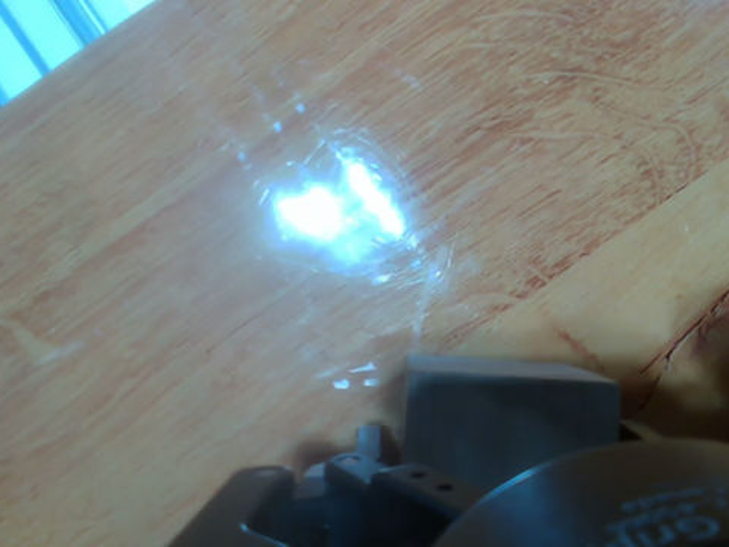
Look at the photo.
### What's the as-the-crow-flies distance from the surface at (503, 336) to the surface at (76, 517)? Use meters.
I get 0.165 m.

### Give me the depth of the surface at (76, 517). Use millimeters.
Somewhere near 248 mm.

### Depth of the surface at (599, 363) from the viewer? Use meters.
About 0.246 m from the camera.

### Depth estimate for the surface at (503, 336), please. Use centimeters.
The surface at (503, 336) sits about 24.7 cm away.

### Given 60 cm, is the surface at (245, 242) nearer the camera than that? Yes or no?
yes

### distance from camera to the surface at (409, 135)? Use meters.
It's about 0.250 m away.

